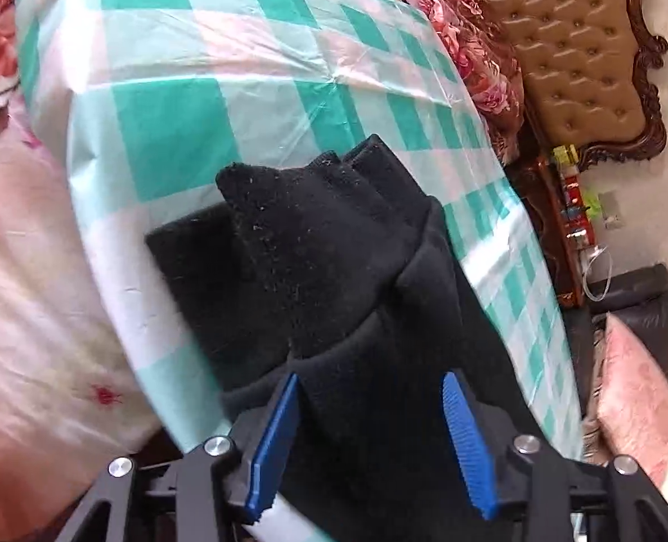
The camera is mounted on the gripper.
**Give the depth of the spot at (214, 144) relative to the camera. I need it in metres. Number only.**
0.147

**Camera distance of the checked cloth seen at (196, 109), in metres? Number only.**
0.141

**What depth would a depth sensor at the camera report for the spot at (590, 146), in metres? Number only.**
1.066

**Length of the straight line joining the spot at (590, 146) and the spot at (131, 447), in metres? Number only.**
1.606

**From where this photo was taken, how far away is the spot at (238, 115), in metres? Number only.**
0.159

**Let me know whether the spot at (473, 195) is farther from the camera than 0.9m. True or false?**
false

